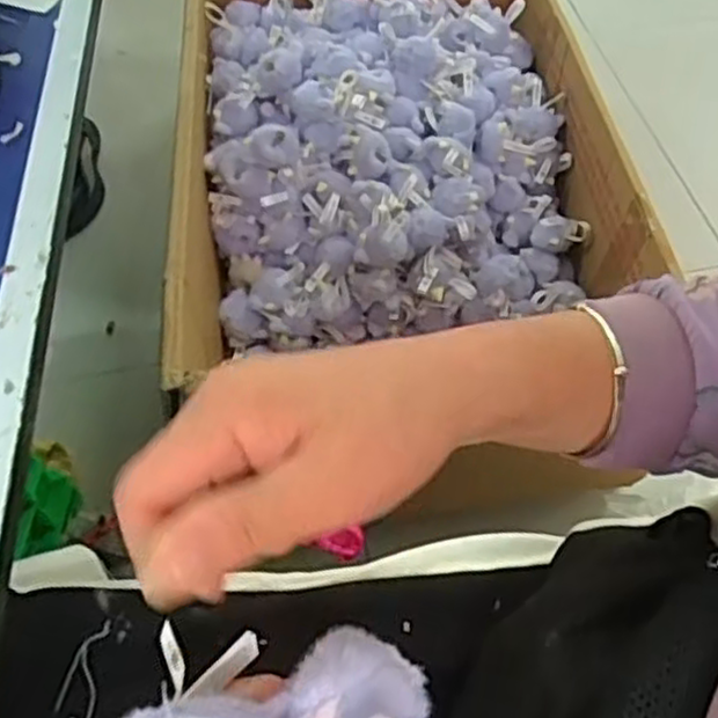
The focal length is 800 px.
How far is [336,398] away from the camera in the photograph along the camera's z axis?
271 mm

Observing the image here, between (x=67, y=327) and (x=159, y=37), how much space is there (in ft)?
1.935

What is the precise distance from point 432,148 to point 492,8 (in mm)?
257

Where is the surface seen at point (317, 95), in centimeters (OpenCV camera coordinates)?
(-4.9, -31.0, 92.7)

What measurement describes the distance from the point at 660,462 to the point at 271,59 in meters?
0.757

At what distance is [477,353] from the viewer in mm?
297

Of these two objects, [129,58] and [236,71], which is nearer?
[236,71]

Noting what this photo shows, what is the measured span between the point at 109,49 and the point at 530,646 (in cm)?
122.9

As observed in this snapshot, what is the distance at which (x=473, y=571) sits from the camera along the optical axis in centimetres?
45.9

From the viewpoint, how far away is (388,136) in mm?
948

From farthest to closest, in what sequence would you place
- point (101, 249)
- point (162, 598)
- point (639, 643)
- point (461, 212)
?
point (101, 249) → point (461, 212) → point (639, 643) → point (162, 598)

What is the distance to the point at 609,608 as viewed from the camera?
1.193 feet

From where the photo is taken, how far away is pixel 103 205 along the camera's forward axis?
3.836 ft

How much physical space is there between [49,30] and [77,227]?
635 millimetres

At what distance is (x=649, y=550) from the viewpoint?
1.308 feet

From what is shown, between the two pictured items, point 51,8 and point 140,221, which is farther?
point 140,221

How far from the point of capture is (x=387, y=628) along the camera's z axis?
426mm

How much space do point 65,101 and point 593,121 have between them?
620 millimetres

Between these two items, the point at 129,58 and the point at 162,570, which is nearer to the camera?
the point at 162,570

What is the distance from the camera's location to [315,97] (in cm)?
92.6

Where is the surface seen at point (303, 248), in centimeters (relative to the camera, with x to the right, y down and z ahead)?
(-6.5, -13.6, 97.9)

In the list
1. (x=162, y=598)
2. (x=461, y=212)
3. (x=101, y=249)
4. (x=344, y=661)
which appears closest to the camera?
(x=162, y=598)

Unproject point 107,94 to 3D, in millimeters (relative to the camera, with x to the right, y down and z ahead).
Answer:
(-382, -408, 1249)
